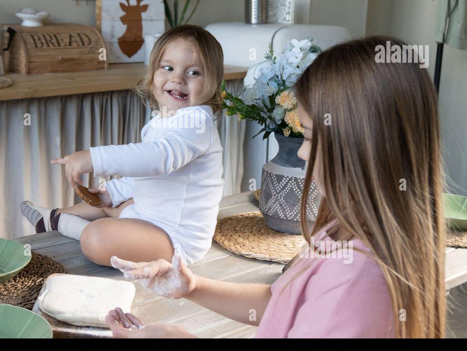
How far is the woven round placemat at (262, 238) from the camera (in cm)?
143.5
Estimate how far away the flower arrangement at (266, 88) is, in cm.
147.6
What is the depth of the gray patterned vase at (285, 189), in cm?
147.2
